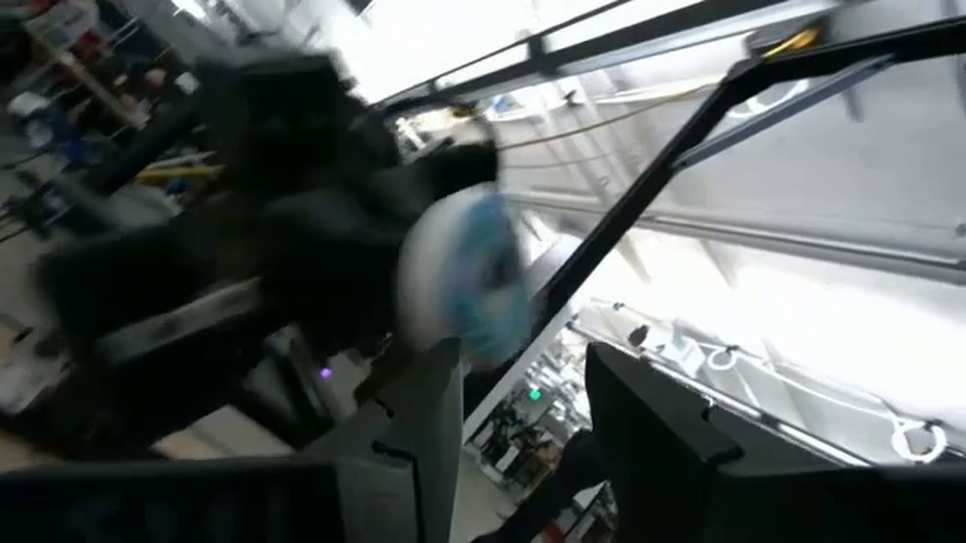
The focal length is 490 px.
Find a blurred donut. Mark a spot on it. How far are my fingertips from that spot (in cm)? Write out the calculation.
Where the fingertips would meet: at (532, 361), depth ≈ 11.0 cm
Blurred donut: at (464, 279), depth ≈ 12.0 cm
Forward = object depth − fingertip depth = 12.0 − 11.0 = 1.0 cm
Right of the fingertips ≈ -1.6 cm
Down from the fingertips ≈ -1.8 cm
Total distance = √(forward² + right² + down²) = √(1.0² + (-1.6)² + (-1.8)²) = 2.6 cm
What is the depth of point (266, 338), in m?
0.174
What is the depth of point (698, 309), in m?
3.804
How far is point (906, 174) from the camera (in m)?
1.912
